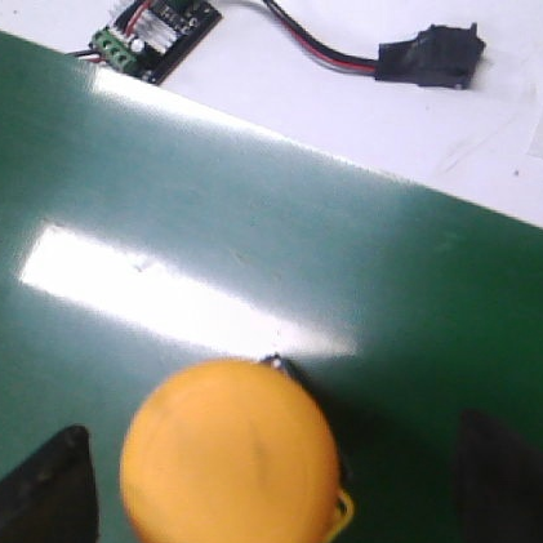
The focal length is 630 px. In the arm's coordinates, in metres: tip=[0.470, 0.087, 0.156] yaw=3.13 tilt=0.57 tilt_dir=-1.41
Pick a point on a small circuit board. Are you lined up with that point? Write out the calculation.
Small circuit board: at (148, 38)
Spot straight below the gripper: (282, 469)
Gap right in the image: about -0.064 m
Gap up in the image: about 0.169 m
Image right, in the arm's axes = (cos(yaw), sin(yaw)) = (cos(3.13), sin(3.13)) = (-1.000, 0.012)
Image up, in the arm's axes = (-sin(yaw), cos(yaw)) = (-0.012, -1.000)
Move = gap right * image right + gap up * image up = -0.064 * (-1.000, 0.012) + 0.169 * (-0.012, -1.000) = (0.062, -0.170) m
New position = tip + move = (0.470, 0.087) + (0.062, -0.170) = (0.532, -0.083) m
Distance to move = sqrt(0.062^2 + (-0.170)^2) = 0.181 m
Lined up (within 0.02 m)? 0.181 >= 0.02, so no
